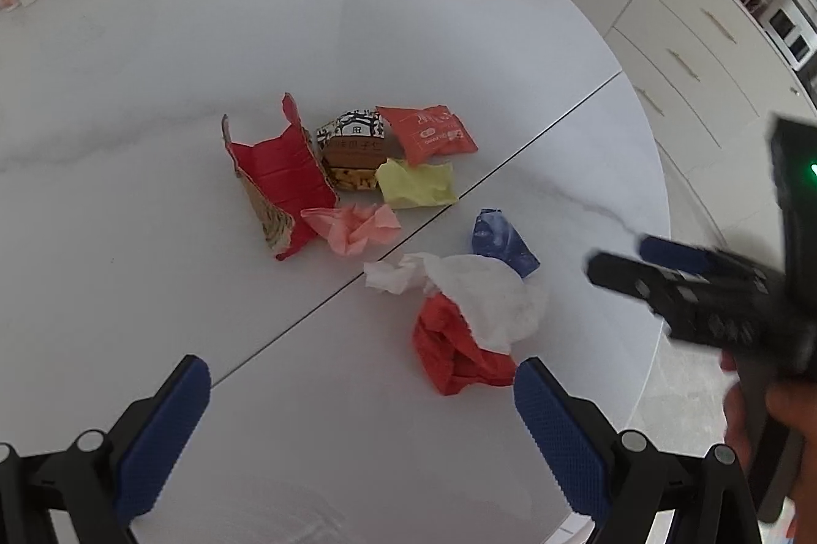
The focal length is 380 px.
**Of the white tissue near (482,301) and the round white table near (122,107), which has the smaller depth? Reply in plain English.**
The white tissue, by the look of it.

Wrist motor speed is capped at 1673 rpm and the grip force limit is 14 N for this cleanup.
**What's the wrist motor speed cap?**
The wrist motor speed is capped at 1673 rpm.

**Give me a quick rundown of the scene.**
A pale tabletop with a curved edge holds a cluster of scraps, wrappers and crumpled paper in several colours. Gripper fingers with blue pads show at the bottom, and a hand holds another black gripper on the right. Light cabinets with drawers are visible past the table edge.

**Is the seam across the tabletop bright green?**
No, the seam is dark.

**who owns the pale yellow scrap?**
can't tell from a photo

